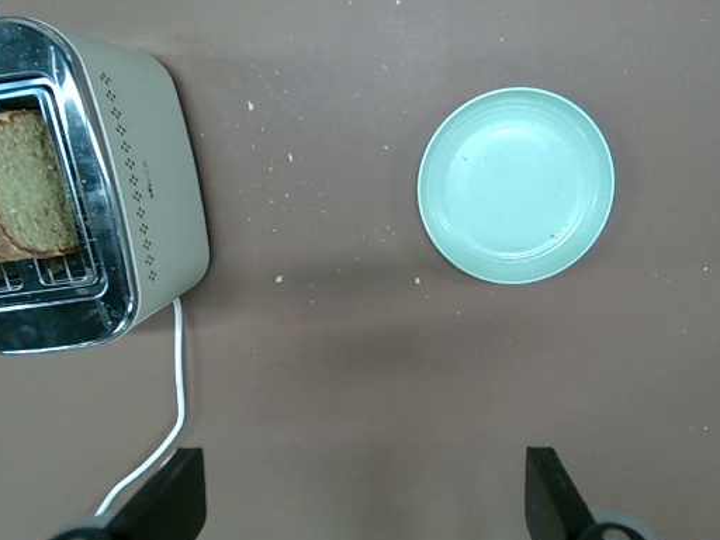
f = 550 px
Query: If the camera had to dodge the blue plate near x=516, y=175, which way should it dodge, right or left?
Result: left
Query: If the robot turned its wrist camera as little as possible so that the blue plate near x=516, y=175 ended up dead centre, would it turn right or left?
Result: right
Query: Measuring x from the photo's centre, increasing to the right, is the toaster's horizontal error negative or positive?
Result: negative
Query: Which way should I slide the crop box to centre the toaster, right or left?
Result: left
